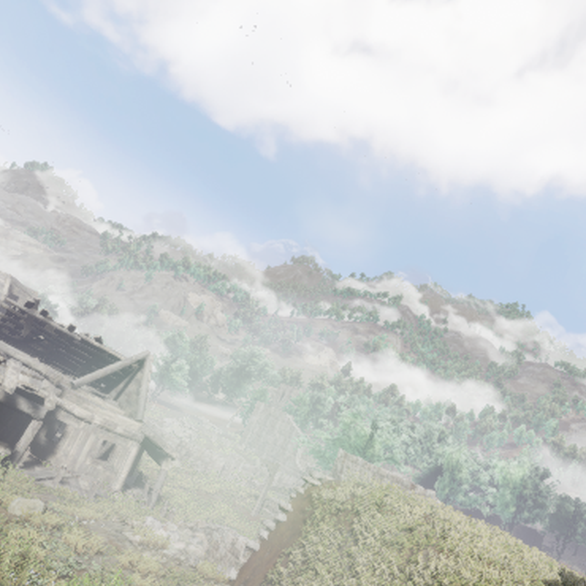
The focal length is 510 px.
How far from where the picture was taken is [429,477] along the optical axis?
182 ft

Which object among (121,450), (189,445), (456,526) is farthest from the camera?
(189,445)

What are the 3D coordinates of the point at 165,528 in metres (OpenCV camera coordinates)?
(-3.41, 6.36, 14.18)

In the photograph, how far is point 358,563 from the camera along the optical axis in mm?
10098

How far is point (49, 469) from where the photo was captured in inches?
885

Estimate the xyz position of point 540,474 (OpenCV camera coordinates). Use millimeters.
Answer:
(26947, 19572, 54189)

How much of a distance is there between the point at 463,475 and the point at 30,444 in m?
44.6

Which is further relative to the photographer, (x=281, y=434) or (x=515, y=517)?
(x=281, y=434)

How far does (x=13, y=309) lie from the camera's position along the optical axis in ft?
89.8

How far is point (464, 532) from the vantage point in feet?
34.8

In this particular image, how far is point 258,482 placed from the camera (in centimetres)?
4666

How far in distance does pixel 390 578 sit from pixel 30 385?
51.1 ft

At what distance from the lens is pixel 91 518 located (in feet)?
45.5

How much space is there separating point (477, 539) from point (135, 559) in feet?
23.9

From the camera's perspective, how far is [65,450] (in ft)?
76.4

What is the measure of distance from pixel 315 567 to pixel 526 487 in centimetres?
5097

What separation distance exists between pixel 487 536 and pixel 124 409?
21064 mm

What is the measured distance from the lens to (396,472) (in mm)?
56825

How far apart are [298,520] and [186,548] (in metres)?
3.21

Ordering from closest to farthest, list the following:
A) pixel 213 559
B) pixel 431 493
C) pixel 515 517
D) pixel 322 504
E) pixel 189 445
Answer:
pixel 322 504 → pixel 213 559 → pixel 431 493 → pixel 189 445 → pixel 515 517

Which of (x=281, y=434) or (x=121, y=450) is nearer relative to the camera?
(x=121, y=450)

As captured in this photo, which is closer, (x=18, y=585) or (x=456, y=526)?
(x=18, y=585)

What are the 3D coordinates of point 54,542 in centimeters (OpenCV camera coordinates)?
(-497, 523, 1113)
